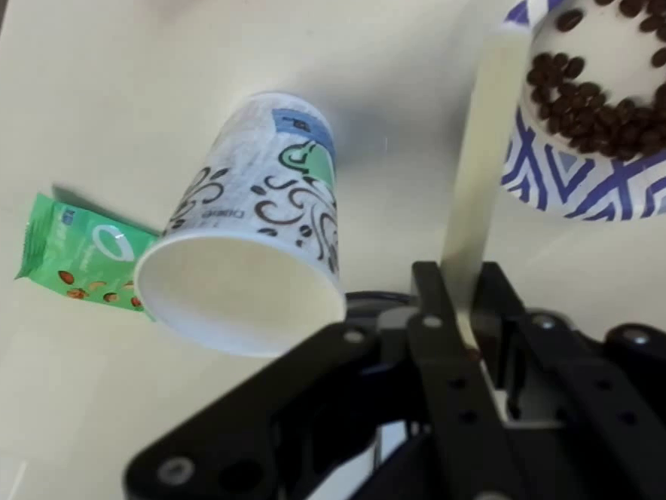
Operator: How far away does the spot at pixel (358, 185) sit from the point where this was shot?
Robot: around 33 cm
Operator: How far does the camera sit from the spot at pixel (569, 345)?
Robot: around 12 cm
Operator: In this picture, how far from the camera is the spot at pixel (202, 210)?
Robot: around 22 cm
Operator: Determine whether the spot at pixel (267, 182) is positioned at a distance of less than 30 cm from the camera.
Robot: yes
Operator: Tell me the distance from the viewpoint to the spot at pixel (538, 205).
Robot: around 28 cm
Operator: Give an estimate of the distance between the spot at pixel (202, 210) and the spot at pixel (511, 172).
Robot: around 15 cm
